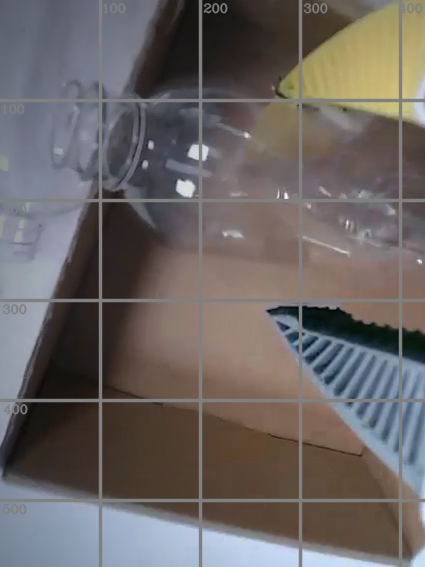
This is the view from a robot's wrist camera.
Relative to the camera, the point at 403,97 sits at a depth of 8.1 cm.
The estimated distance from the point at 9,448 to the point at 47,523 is 8.8 cm.
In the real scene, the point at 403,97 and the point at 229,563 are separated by 23.2 cm, point to point.
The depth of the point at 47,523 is 21.3 cm.
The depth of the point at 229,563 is 23.0 cm.
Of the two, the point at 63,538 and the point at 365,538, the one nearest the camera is the point at 365,538.
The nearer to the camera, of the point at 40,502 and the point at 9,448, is the point at 9,448.
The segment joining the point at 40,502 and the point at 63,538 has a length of 2.5 cm.
